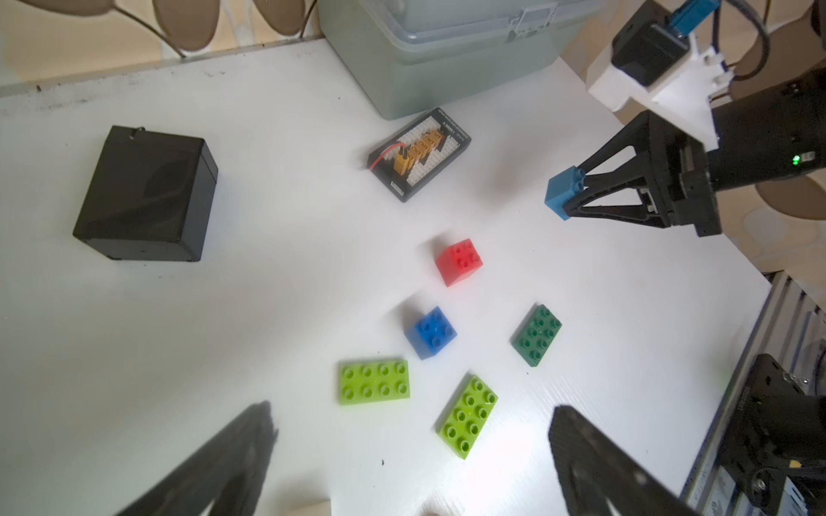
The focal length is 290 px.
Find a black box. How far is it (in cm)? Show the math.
Location: (143, 192)
Edges: (134, 260), (159, 132)
Span in pixels = √((159 − 134)² + (260 − 132)²) = 130 px
True span ≈ 10.5 cm
Depth = focal length × true span / span in pixels = 290 × 10.5 / 130 = 23.4 cm
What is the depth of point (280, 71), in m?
0.377
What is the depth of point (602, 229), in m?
0.429
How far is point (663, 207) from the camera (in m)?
0.231
